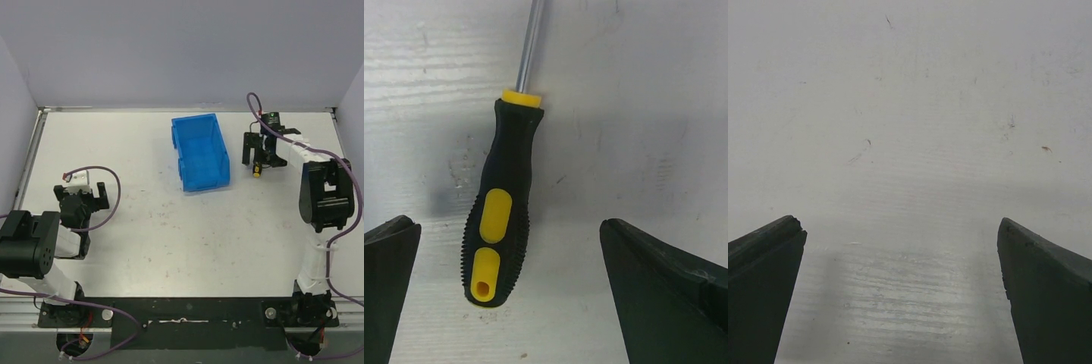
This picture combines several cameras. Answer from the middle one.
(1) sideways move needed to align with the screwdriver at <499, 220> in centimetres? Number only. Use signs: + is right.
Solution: -0.4
